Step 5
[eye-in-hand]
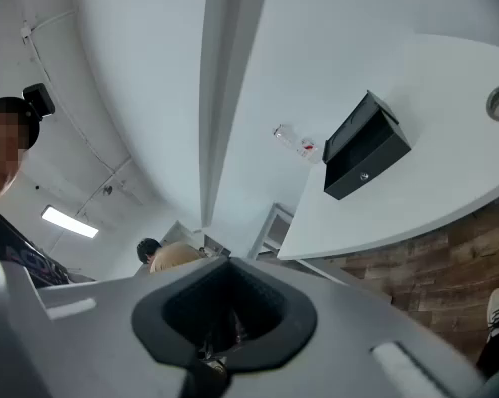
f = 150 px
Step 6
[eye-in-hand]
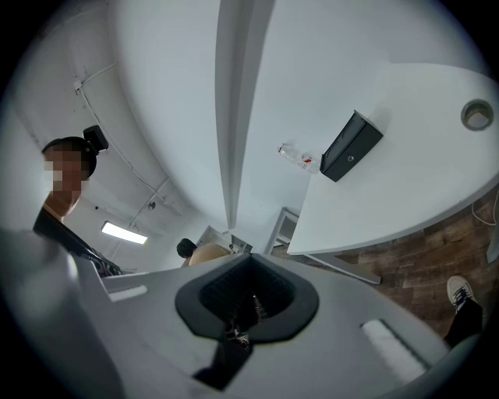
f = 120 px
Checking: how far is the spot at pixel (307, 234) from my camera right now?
0.43 m.
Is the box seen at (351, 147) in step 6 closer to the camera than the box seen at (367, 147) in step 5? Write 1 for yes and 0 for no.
1
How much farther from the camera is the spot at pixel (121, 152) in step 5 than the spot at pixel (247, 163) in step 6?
0.84 m.
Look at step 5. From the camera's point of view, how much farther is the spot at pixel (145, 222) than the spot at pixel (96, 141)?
1.63 m.
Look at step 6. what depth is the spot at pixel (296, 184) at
0.94 m.
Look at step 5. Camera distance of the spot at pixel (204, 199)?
1.93 m.
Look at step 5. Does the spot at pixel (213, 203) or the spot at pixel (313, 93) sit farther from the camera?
The spot at pixel (213, 203).
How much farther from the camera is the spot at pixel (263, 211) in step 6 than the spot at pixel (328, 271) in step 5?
1.01 m.
